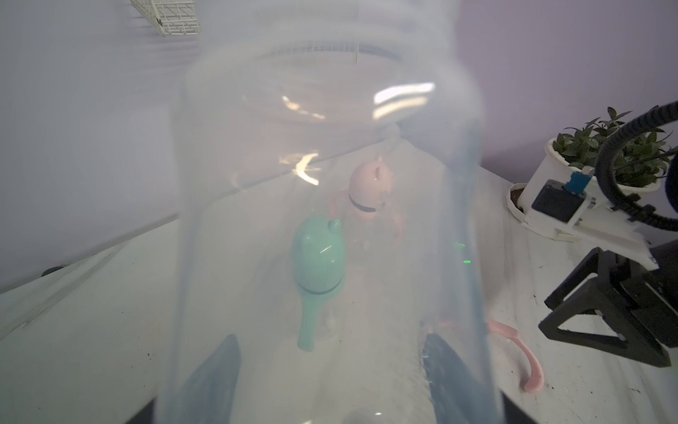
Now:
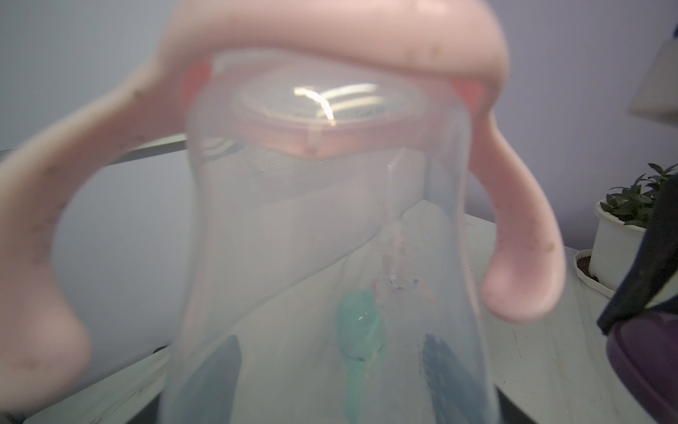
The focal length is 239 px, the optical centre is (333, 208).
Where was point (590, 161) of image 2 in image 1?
[553, 95]
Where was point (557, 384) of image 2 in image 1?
[477, 297]
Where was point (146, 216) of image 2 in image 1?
out of view
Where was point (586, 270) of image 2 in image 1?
[515, 201]
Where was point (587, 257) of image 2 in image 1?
[520, 189]
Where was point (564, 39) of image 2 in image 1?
out of view
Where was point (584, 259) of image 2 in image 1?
[516, 191]
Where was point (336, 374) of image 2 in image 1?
[285, 302]
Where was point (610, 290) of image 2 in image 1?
[530, 220]
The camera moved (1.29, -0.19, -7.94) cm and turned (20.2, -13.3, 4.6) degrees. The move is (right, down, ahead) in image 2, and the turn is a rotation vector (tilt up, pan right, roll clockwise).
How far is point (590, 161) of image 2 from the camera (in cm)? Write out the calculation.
In image 1: (553, 95)
Lens distortion: small, but non-square pixels can throw off triangulation
Depth by eye: about 56.4 cm
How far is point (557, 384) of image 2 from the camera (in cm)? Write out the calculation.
In image 1: (477, 297)
Lens distortion: small, but non-square pixels can throw off triangulation
Depth by eye: about 34.4 cm
